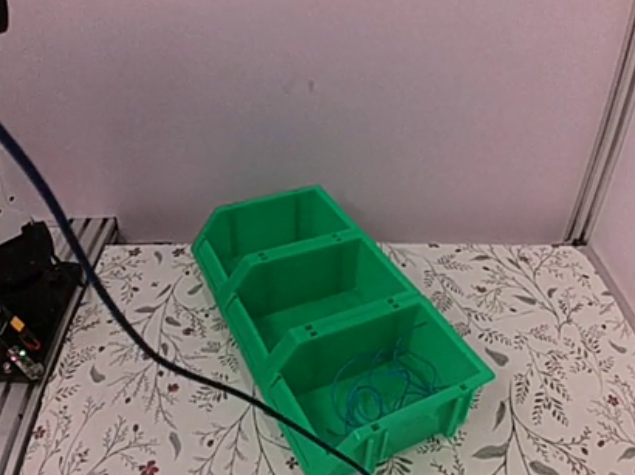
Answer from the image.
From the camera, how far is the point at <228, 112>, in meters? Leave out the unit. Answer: 0.690
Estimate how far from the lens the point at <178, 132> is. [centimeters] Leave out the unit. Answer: 70.3
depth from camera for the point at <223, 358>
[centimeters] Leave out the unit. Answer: 55.1
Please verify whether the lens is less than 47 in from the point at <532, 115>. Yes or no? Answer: yes
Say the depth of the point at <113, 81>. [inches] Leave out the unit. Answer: 25.8
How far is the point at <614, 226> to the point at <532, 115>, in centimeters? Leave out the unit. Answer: 20.8
